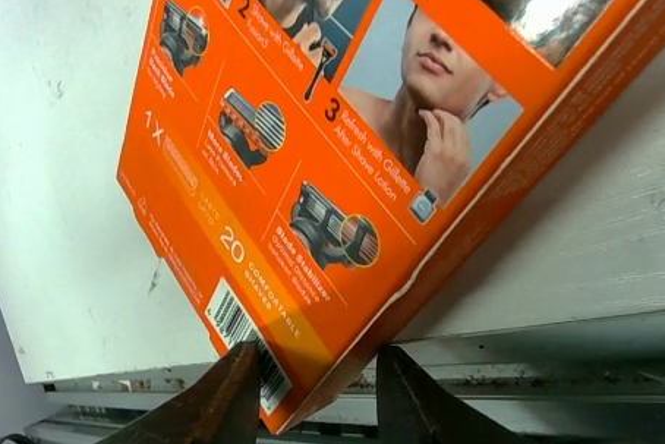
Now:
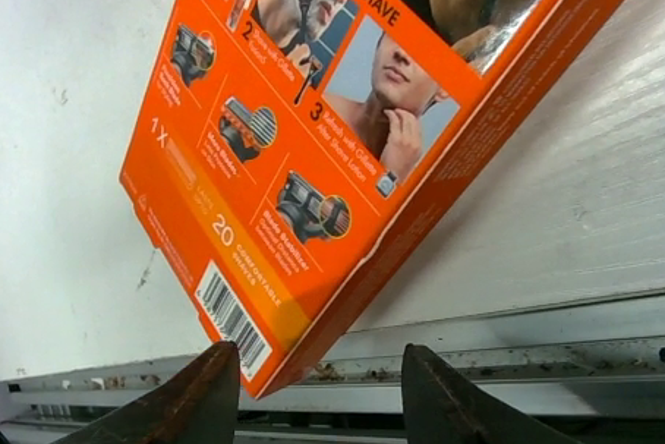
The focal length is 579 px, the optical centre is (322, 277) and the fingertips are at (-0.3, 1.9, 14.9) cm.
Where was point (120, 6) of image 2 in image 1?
out of view
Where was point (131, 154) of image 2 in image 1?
[126, 151]
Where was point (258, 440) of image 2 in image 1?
out of view
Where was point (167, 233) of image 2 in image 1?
[171, 243]
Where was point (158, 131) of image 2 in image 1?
[153, 126]
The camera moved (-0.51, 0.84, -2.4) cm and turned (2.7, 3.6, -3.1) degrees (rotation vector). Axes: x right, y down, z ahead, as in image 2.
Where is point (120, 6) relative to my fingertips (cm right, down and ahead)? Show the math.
Same point in image 1: out of view, so can't triangulate
Estimated depth ≈ 23.5 cm
Right of the camera = (x - centre x) · depth / focal length = (120 - 322) · 23.5 / 579 = -8.2 cm
Down from the camera = (y - centre y) · depth / focal length = (6 - 277) · 23.5 / 579 = -11.0 cm
From the fingertips = (right, down, depth) - fingertips = (-8.2, -11.0, 23.5) - (-0.3, 1.9, 14.9) = (-7.9, -12.9, 8.6) cm
Between the fingers? no
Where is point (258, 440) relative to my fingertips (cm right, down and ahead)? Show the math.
Same point in image 1: out of view, so can't triangulate
Estimated depth ≈ 23.4 cm
Right of the camera = (x - centre x) · depth / focal length = (258 - 322) · 23.4 / 579 = -2.6 cm
Down from the camera = (y - centre y) · depth / focal length = (440 - 277) · 23.4 / 579 = 6.6 cm
From the fingertips = (right, down, depth) - fingertips = (-2.6, 6.6, 23.4) - (-0.3, 1.9, 14.9) = (-2.3, 4.7, 8.5) cm
Between the fingers? no
